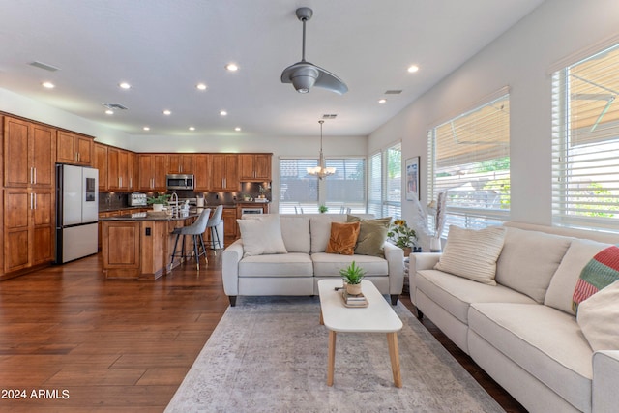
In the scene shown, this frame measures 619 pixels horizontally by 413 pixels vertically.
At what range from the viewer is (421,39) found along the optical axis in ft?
9.81

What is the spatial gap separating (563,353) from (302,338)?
67.0 inches

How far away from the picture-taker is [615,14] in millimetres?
1943

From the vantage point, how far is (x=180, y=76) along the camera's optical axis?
3.93 m

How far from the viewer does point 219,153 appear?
7.70m

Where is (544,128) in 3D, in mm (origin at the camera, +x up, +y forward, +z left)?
(669, 2490, -2003)

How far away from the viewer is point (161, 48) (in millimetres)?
3176

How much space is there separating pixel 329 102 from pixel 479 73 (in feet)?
7.72

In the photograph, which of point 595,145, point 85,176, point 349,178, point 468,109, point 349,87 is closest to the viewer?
point 595,145

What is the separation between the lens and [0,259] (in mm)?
4020

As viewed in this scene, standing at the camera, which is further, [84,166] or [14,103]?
[84,166]

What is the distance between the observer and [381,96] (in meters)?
4.75

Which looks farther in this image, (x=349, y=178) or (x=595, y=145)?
(x=349, y=178)

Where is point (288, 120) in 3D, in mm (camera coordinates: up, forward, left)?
(1847, 6258, 446)

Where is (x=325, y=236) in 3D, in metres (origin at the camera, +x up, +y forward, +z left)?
(-0.39, 3.75, -0.20)

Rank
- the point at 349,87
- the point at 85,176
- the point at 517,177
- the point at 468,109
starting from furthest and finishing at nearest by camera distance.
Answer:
the point at 85,176 → the point at 349,87 → the point at 468,109 → the point at 517,177

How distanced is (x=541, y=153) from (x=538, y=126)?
24 centimetres

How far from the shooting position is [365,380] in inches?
74.0

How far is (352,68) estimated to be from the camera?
3.69 meters

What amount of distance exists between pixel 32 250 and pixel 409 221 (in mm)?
6103

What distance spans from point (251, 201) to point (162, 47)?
4828 mm

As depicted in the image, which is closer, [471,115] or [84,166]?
[471,115]

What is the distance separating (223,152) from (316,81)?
19.5 feet
